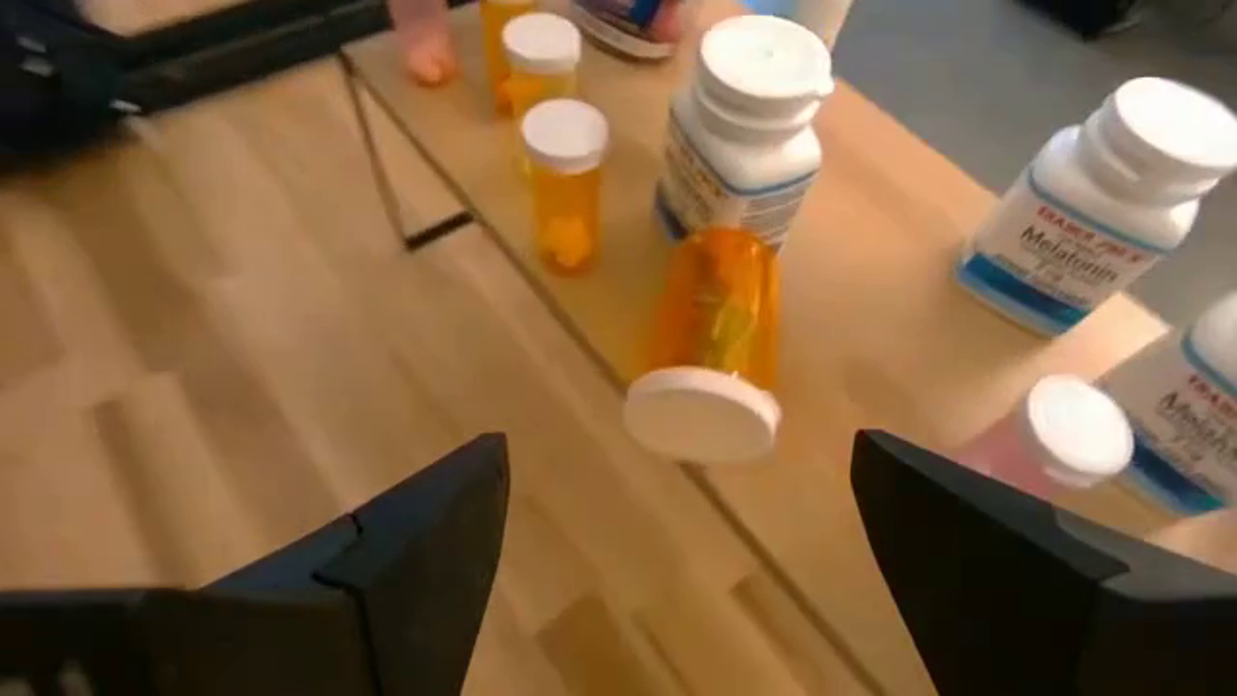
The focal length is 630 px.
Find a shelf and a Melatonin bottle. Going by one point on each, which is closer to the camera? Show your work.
Shelf: pixel (880, 358), depth ~ 23.3 cm
Melatonin bottle: pixel (1093, 203), depth ~ 19.0 cm
Comparison: 19.0 < 23.3
Closer to the camera: Melatonin bottle
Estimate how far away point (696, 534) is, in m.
0.342
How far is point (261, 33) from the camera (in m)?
0.504
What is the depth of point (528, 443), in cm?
35.9
